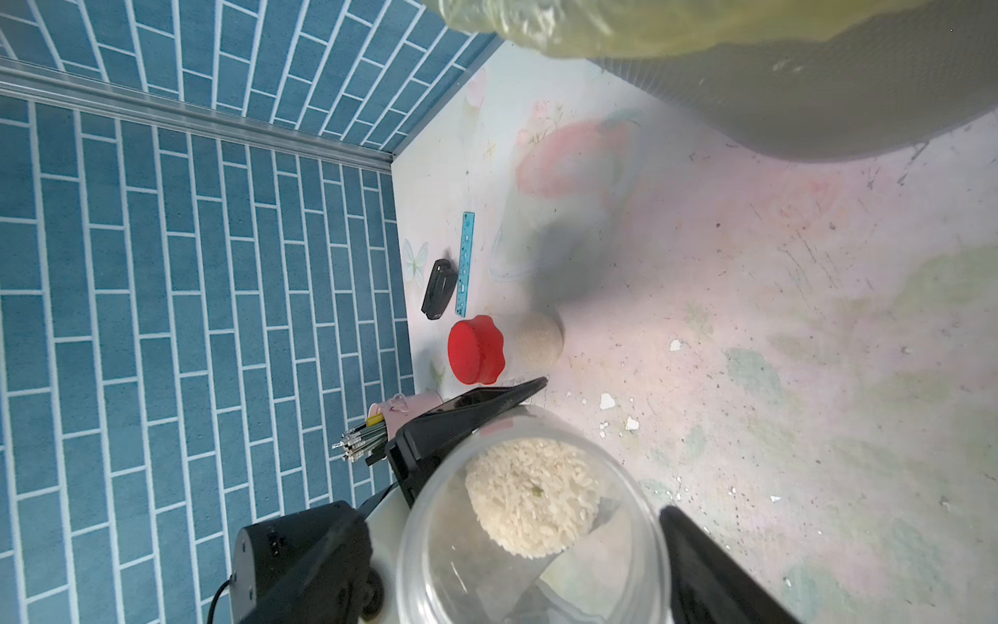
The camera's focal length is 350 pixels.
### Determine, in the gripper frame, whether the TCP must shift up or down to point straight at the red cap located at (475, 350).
Down

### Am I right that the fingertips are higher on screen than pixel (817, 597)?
Yep

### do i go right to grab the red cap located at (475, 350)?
Nope

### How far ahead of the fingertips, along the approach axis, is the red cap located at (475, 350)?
9.7 inches

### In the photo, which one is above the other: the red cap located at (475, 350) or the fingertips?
The red cap located at (475, 350)

